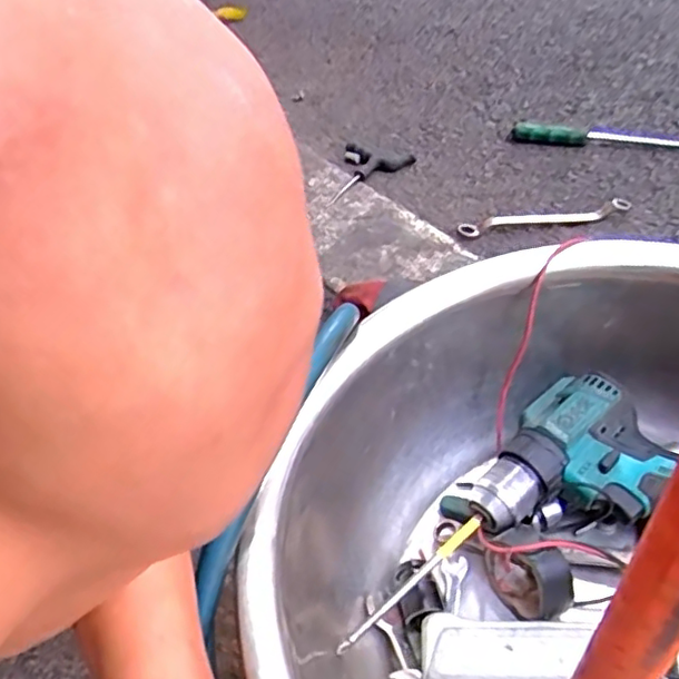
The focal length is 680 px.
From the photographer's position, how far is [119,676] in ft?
0.91

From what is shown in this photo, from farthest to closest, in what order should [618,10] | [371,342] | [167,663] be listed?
1. [618,10]
2. [371,342]
3. [167,663]

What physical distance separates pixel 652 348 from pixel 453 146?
0.49 m

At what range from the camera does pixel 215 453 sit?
12.0 cm

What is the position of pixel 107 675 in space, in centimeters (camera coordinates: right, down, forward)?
(-9.6, 13.9, 28.2)

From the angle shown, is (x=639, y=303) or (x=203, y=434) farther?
(x=639, y=303)

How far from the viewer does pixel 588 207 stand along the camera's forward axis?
2.534ft

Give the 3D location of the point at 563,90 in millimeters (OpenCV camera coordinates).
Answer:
(325, -361, 986)

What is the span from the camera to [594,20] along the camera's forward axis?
1.17 metres

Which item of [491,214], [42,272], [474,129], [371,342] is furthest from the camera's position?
[474,129]

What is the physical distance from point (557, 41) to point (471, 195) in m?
0.42

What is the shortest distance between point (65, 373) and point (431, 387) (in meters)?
0.43

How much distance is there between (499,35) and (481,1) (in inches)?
6.82

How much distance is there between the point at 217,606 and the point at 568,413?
10.70 inches

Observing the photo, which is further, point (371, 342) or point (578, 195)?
point (578, 195)

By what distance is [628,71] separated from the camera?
0.99m

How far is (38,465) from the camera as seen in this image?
10.4 cm

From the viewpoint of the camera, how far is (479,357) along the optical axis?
0.52 meters

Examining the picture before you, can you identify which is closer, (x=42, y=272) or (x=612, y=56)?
(x=42, y=272)

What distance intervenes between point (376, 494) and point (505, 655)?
137 mm

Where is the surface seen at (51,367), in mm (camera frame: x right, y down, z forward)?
(-39, 4, 93)

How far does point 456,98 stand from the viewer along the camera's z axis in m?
1.03

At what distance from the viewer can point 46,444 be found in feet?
0.33
